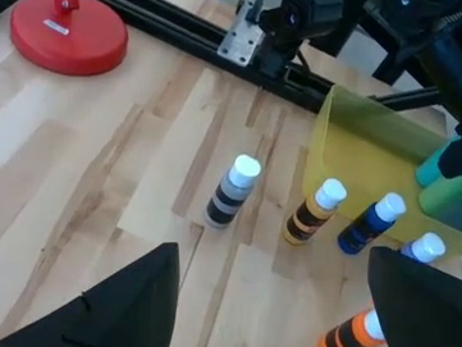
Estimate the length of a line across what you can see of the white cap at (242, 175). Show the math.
Actual size ~ 3.3 cm
Edges: (236, 186), (253, 157)
Size in pixels = sqrt((253 - 236)**2 + (186 - 157)**2) = 34 px
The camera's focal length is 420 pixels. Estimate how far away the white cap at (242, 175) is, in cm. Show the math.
Depth = focal length * actual size / size in pixels = 420 * 3.3 / 34 = 40.8 cm
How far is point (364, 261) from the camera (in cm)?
52.4
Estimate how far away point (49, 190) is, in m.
0.430
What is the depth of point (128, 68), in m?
0.572
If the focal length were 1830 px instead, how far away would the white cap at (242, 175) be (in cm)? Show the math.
Depth = focal length * actual size / size in pixels = 1830 * 3.3 / 34 = 177.6 cm
